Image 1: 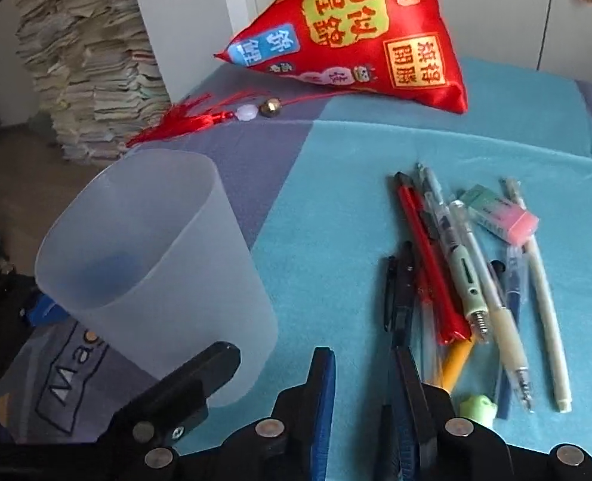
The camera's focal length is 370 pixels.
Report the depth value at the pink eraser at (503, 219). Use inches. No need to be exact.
7
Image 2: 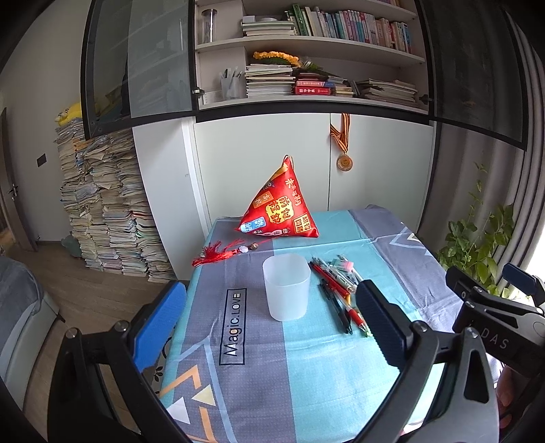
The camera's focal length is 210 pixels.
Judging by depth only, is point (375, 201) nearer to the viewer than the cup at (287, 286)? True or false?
False.
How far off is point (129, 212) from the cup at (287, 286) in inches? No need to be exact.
41
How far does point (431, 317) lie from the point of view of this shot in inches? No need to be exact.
11
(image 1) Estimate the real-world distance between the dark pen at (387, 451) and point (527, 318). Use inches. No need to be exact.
4
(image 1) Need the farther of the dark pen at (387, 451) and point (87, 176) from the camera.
point (87, 176)
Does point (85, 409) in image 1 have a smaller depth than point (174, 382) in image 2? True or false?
True.
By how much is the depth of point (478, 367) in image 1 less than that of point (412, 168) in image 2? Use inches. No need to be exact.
25
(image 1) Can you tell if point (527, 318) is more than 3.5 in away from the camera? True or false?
True.
